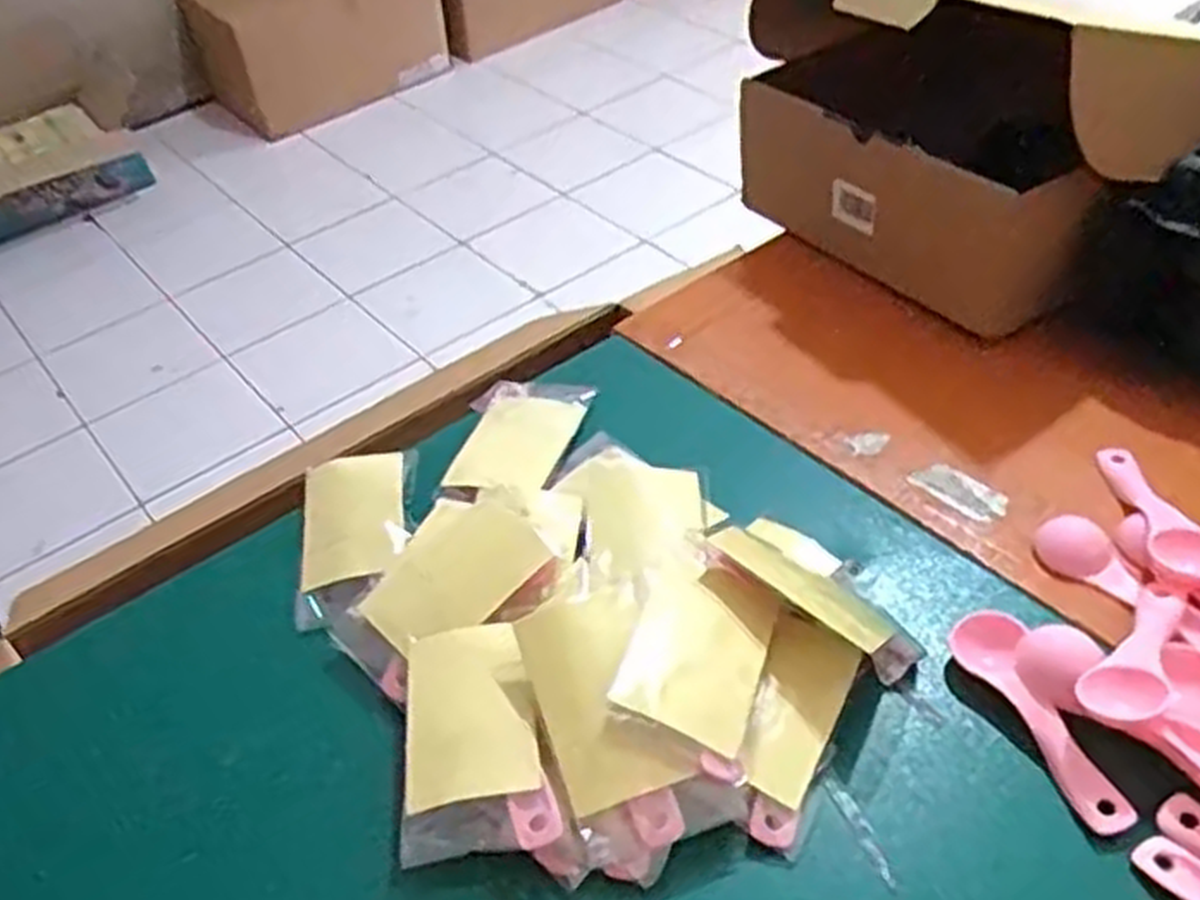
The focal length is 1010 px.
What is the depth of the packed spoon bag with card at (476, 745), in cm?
45.4
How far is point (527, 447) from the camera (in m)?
0.61
